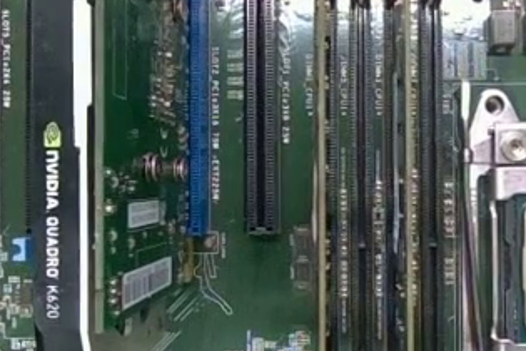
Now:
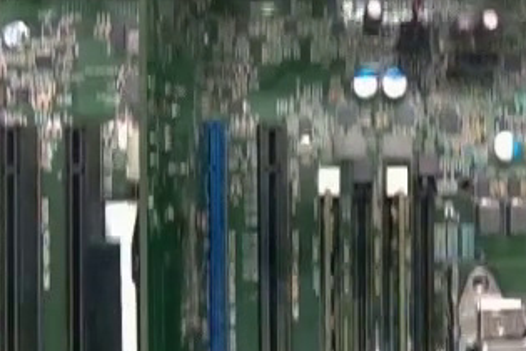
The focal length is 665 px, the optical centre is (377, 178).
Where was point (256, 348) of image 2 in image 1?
[242, 176]
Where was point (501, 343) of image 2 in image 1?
[518, 167]
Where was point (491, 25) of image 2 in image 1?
out of view
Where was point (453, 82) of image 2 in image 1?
out of view
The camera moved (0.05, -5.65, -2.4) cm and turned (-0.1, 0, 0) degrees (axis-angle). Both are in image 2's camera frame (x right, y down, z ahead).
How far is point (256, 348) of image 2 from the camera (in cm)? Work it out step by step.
In image 1: (242, 176)
Lens distortion: small
Corrected for the turn = (242, 176) rotated by (0.1, 0, 0) degrees = (242, 175)
Disparity in y = 175 − 348 = -173 px
Pixels from centre = 175 − 178 = -3 px
Depth = (focal length × move down − pixels from centre × move ahead) ÷ disparity = (665 × (-5.65) − (-3) × (-2.4)) ÷ (-173) = (-3757.25 − 7.2) ÷ (-173) = -3764.45 ÷ (-173) = 21.8 cm
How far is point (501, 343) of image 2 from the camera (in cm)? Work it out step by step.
In image 1: (518, 167)
Lens distortion: small
Corrected for the turn = (518, 167) rotated by (0.1, 0, 0) degrees = (518, 166)
Disparity in y = 166 − 343 = -177 px
Pixels from centre = 166 − 178 = -12 px
Depth = (focal length × move down − pixels from centre × move ahead) ÷ disparity = (665 × (-5.65) − (-12) × (-2.4)) ÷ (-177) = (-3757.25 − 28.8) ÷ (-177) = -3786.05 ÷ (-177) = 21.4 cm
